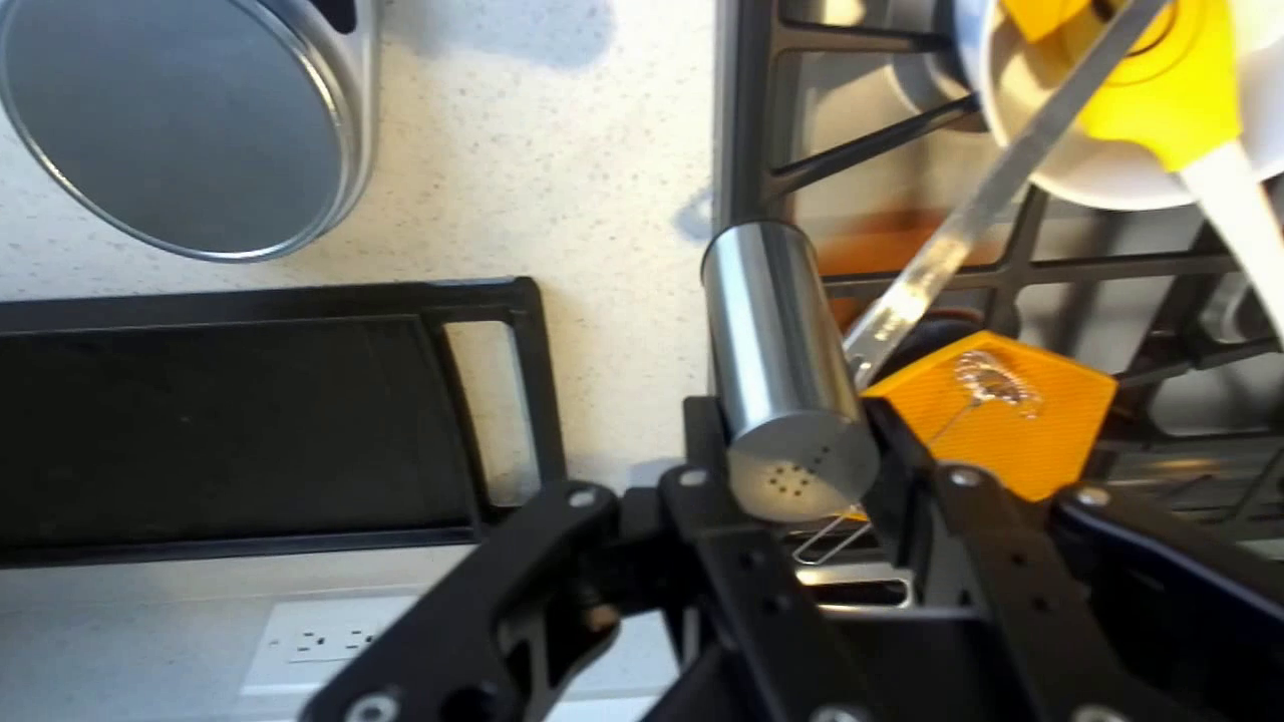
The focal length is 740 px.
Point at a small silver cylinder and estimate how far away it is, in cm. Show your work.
Pixel: (767, 331)
Endpoints: (715, 381), (845, 362)
Size in the image = √((845 - 715)² + (381 - 362)²) = 131 px
Real size ≈ 2.8 cm
Distance = focal length · real size / size in the image = 740 · 2.8 / 131 = 15.8 cm
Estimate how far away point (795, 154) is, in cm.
35.4
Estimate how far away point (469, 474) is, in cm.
50.6
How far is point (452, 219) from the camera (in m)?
0.411
